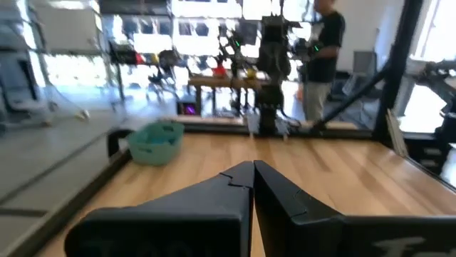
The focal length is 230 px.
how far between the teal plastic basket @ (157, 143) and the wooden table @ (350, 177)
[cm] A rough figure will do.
They're about 50 centimeters apart.

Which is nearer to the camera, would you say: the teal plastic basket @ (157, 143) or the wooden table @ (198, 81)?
It's the teal plastic basket.

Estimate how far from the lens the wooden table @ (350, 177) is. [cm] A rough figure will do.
53 centimeters or so.

